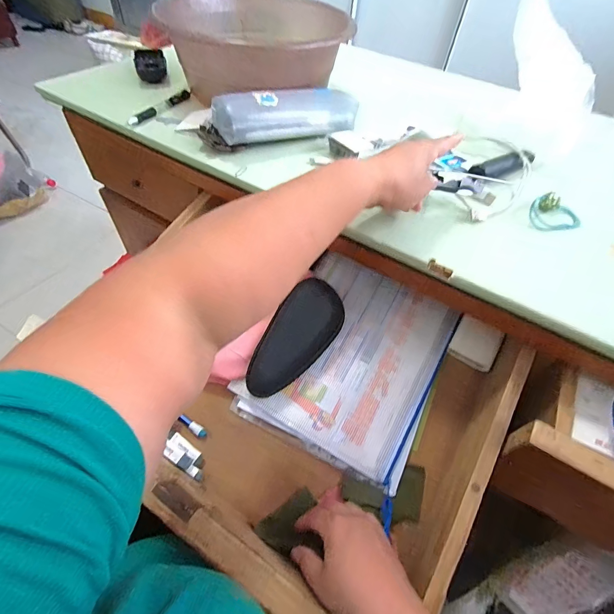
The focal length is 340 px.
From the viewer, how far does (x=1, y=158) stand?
1369mm

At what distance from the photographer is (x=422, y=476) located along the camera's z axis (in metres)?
0.419

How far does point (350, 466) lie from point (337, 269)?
0.286 m

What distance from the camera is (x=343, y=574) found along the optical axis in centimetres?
29.8

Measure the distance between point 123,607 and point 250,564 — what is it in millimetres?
132

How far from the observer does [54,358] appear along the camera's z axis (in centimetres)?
18.6

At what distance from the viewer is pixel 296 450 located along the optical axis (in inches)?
17.57

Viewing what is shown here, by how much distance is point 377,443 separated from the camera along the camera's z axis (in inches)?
16.88

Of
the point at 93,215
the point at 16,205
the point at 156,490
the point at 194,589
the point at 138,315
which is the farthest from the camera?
the point at 93,215

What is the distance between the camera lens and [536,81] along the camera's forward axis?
52.3 centimetres

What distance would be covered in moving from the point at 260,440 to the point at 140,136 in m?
0.480

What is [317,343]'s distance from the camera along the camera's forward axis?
458 millimetres

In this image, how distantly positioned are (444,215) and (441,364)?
0.200 m

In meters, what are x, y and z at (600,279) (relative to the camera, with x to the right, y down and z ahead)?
(0.330, -0.031, 0.380)

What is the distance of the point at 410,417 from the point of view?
437 mm

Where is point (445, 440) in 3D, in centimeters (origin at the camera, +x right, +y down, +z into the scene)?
(18.0, 17.3, 43.6)

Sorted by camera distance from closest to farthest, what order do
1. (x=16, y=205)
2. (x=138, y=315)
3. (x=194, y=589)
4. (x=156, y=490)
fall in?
1. (x=138, y=315)
2. (x=194, y=589)
3. (x=156, y=490)
4. (x=16, y=205)

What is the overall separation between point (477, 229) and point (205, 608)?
1.494 ft

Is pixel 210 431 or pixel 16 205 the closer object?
pixel 210 431

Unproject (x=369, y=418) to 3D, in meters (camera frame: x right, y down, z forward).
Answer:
(0.082, 0.147, 0.446)

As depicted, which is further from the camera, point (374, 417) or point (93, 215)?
point (93, 215)

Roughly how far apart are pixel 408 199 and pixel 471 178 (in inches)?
5.13

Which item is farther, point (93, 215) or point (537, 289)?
point (93, 215)
